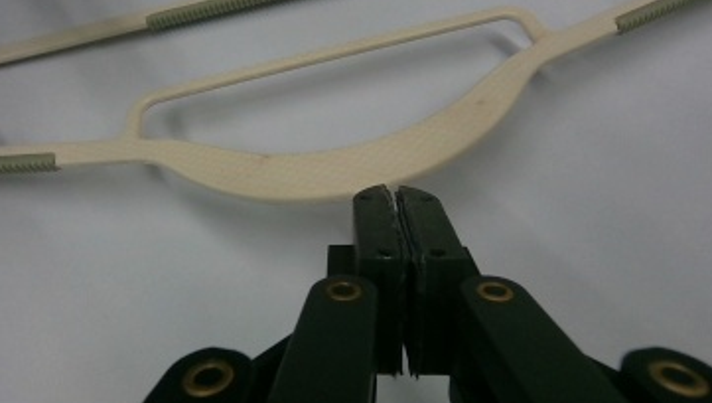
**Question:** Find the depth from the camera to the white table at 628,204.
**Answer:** Depth: 13.9 centimetres.

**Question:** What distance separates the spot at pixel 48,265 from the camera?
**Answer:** Looks like 14.9 centimetres.

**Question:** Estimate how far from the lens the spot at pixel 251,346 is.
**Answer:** About 12.6 centimetres.

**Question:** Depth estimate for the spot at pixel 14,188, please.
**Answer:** I'd say 16.4 centimetres.

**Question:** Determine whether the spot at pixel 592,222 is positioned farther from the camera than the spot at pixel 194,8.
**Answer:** no

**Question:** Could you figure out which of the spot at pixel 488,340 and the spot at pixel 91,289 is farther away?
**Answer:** I think the spot at pixel 91,289.

